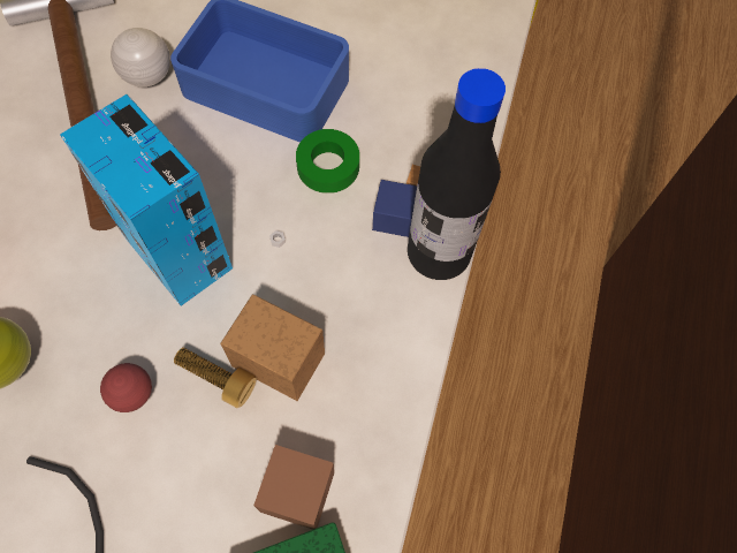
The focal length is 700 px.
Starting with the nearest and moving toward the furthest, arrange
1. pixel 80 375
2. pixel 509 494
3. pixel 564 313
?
pixel 80 375 < pixel 509 494 < pixel 564 313

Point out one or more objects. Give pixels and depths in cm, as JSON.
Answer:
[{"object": "box", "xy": [151, 196], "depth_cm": 48.7}, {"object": "tray", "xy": [261, 67], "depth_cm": 73.4}, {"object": "ball", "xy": [126, 387], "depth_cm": 55.4}]

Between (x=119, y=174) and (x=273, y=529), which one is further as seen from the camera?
(x=273, y=529)

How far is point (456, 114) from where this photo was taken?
460 millimetres

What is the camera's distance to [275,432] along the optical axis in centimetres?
58.1

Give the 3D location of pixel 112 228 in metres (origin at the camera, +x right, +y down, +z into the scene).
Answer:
(-0.238, -0.044, 0.655)

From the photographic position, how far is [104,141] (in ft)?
1.655

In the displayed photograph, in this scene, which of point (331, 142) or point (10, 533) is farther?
point (331, 142)

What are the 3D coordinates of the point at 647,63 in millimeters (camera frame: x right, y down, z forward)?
(733, -557, 1846)

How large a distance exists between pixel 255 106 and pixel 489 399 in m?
0.962

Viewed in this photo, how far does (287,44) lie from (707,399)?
2.138 feet

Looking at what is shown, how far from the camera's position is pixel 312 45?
71.7cm

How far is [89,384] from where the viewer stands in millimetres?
594

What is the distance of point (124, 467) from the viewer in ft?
1.858

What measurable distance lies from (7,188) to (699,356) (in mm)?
842

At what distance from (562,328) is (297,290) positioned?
102.8cm

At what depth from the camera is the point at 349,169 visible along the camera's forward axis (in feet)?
2.184

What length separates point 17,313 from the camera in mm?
618
